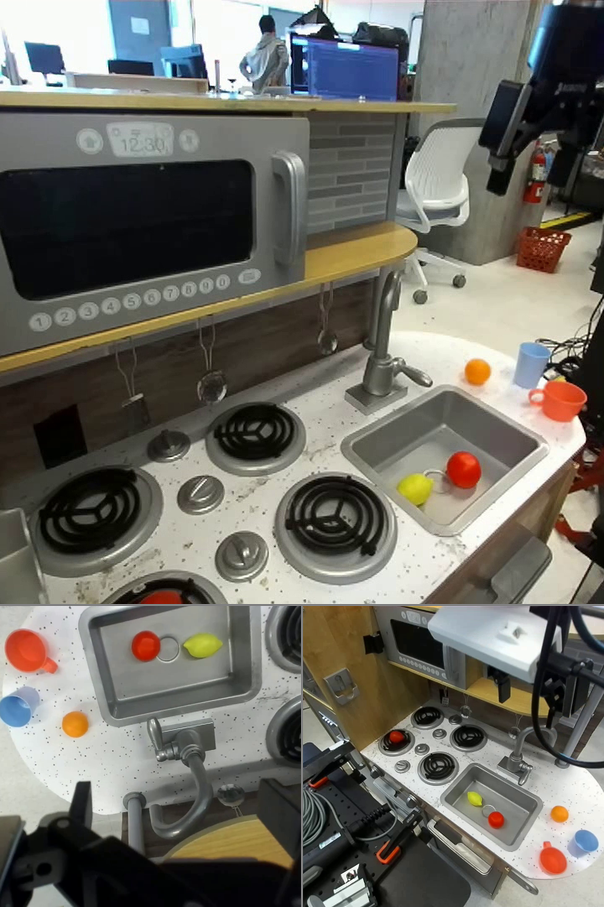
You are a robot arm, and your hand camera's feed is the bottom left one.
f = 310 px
(1) What distance is the faucet at x=204, y=782 from the camera at?
Solution: About 38.2 cm.
(2) What's the camera depth reading for the spot at x=165, y=668?
Solution: About 52.1 cm.
(3) Of the spot at x=187, y=853 and the spot at x=50, y=729, which sits deeper in the scene?
Solution: The spot at x=50, y=729.
